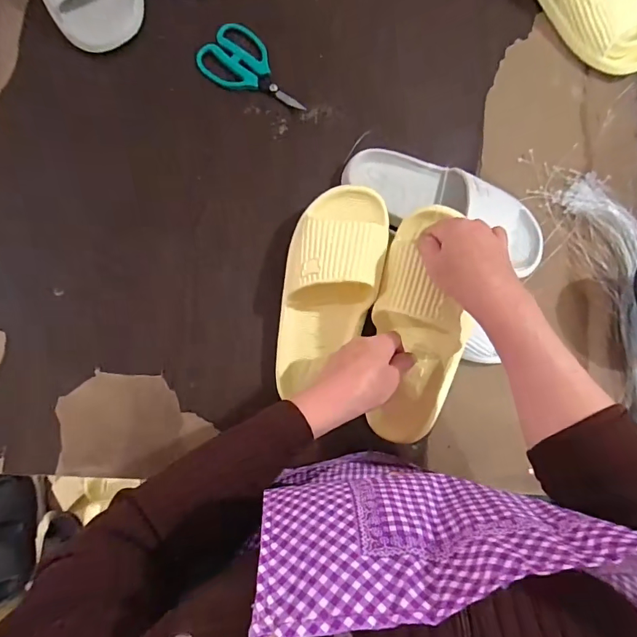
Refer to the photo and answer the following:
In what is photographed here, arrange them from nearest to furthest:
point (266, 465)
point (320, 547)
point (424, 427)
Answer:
point (320, 547) < point (266, 465) < point (424, 427)

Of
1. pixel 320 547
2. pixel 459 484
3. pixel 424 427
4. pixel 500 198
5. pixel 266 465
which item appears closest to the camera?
pixel 320 547

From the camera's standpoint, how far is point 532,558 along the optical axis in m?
0.187

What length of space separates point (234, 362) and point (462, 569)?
1.222 ft

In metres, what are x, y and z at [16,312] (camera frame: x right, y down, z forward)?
(-0.352, -0.007, 0.507)

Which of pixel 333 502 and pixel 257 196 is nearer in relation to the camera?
pixel 333 502

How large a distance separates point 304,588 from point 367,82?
0.569 meters

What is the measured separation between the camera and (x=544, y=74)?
0.609m

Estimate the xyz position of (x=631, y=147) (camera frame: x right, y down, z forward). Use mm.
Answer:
(436, -239, 605)

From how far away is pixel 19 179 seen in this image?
50.6 centimetres

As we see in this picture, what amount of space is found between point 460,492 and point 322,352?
25.4 cm

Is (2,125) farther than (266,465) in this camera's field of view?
Yes

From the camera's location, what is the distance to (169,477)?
336 mm

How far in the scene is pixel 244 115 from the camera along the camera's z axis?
0.560 metres

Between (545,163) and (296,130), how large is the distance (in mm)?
340

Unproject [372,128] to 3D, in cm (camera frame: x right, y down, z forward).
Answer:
(7.2, -25.0, 57.2)

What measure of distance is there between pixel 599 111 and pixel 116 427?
2.478 ft

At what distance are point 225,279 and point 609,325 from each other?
1.634 ft

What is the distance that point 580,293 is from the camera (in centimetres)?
57.3

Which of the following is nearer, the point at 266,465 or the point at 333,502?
the point at 333,502

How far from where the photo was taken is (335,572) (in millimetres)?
205

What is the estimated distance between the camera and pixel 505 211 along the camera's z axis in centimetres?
53.4

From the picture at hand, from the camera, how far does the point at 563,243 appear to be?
574mm
